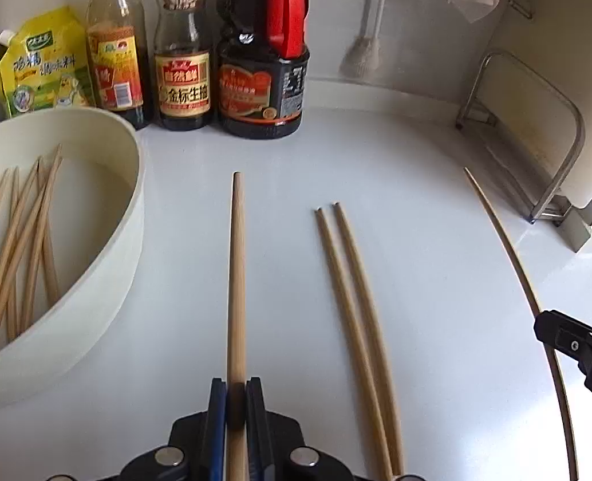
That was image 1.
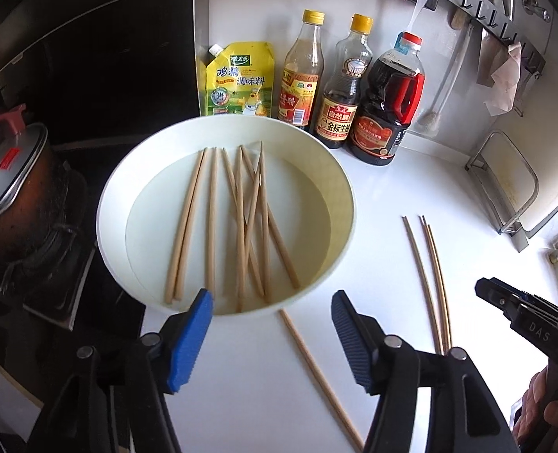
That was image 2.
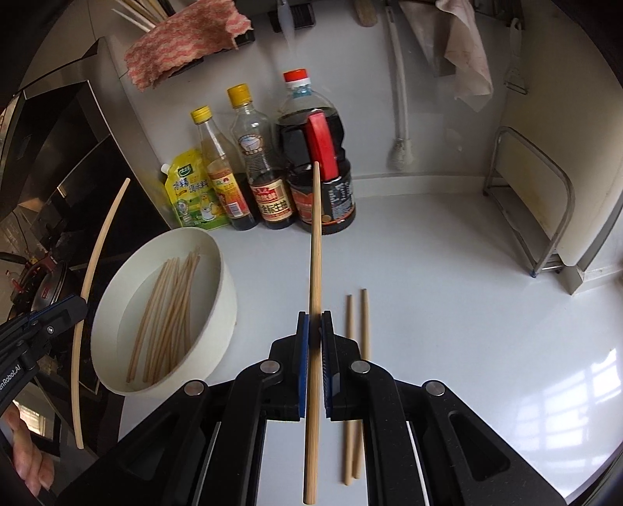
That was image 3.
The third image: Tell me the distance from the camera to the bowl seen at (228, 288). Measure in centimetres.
Approximately 28.4 cm.
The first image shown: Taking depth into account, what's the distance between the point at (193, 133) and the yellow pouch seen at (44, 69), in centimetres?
Roughly 22.0 cm.
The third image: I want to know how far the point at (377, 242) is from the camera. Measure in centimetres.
About 36.5 cm.
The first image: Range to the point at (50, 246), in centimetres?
22.1 cm, roughly.
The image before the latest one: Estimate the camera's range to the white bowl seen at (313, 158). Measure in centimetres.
31.8 cm or so.
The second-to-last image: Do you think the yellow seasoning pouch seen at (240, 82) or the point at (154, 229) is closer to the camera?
The point at (154, 229) sits closer.
